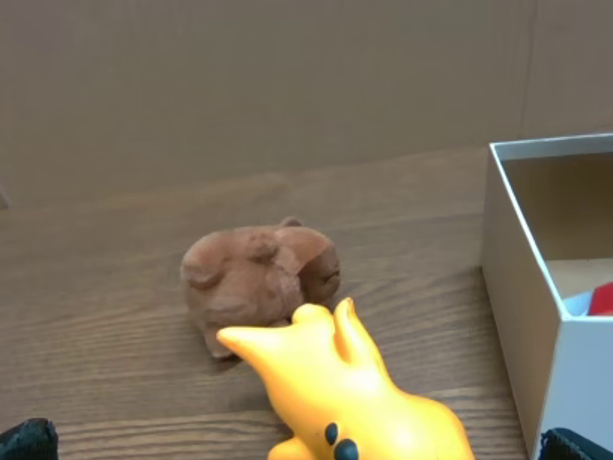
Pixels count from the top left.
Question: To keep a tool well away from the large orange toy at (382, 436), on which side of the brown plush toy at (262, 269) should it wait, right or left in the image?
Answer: left

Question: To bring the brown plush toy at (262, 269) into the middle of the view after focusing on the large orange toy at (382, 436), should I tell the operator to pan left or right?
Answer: left

